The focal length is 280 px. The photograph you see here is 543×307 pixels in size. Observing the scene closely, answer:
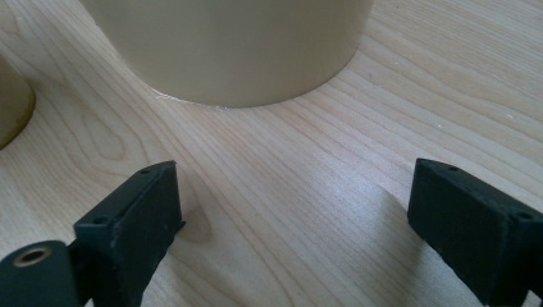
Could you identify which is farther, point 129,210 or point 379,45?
point 379,45

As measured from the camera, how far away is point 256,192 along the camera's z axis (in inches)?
4.12

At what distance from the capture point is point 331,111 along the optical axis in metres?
0.123

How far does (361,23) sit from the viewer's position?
0.397 feet

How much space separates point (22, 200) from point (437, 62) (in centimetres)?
19.0

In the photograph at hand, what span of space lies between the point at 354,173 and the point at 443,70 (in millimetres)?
75

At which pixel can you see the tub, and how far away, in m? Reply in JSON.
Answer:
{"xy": [231, 44], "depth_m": 0.093}

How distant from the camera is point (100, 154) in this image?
0.370 ft

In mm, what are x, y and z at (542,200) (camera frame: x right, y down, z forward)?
(101, 17, 103)

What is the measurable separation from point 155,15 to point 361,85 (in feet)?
0.297

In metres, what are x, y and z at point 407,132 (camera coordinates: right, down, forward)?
(0.058, -0.009, 0.117)

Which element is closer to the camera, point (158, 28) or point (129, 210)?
point (129, 210)

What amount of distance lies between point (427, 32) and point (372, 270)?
128 mm

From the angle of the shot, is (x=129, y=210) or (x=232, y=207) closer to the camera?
(x=129, y=210)

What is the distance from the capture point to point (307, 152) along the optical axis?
0.113 metres

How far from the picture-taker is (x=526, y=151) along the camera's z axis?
0.113 meters

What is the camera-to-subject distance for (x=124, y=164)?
0.362 ft

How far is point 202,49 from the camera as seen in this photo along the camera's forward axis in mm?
95
